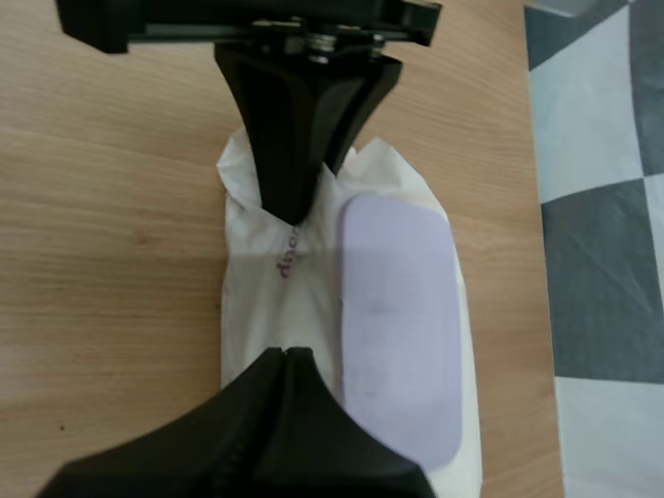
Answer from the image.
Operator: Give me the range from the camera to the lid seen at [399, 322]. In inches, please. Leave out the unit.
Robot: 6.4
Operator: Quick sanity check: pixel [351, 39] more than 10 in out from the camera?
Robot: No
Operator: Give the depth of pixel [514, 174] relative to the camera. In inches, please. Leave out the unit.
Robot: 13.9
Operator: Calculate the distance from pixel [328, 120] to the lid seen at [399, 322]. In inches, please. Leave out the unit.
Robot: 3.3
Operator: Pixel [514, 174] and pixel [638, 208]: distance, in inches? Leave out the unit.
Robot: 3.8
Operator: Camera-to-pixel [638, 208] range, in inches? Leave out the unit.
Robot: 12.3
